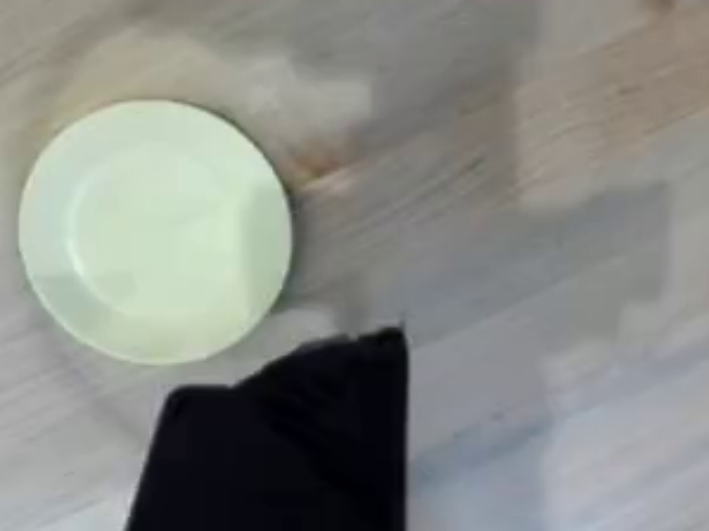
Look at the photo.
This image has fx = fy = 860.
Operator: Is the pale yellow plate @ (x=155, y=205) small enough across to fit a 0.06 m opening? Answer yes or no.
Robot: no
